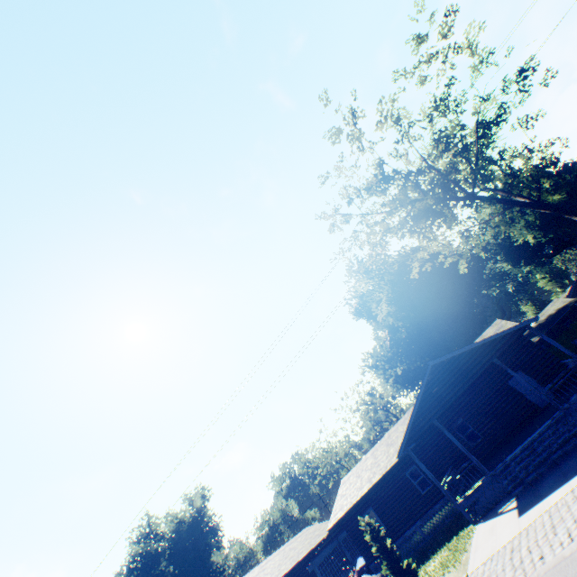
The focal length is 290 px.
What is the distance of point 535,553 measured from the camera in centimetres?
887

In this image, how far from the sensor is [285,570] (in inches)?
1005

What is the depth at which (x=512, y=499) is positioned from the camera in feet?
45.9

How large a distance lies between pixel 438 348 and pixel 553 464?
76.1 ft

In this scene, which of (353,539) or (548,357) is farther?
(353,539)

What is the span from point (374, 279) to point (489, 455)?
87.6 feet

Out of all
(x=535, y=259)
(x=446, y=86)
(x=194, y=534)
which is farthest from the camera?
(x=194, y=534)

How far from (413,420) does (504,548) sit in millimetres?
7409

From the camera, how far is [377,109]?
16.6 m

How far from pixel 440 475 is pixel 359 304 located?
31910 mm

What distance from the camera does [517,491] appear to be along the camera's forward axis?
44.3 ft

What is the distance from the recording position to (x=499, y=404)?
64.5ft

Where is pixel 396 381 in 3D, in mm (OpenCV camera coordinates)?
(17190, 14888, 46031)

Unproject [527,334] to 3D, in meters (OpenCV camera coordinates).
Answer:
(37.80, 7.33, 45.56)

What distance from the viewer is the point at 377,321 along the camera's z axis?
4525cm

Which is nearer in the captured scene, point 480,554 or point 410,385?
point 480,554

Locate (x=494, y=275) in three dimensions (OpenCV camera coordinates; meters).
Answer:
(34.52, -2.19, 48.34)

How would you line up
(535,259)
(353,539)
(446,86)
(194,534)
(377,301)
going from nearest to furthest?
(446,86), (353,539), (377,301), (535,259), (194,534)

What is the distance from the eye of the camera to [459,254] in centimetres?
4722

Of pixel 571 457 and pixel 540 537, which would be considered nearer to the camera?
pixel 540 537

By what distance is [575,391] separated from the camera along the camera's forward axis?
50.3 feet

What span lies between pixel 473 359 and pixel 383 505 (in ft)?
45.9

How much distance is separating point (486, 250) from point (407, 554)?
1673 inches
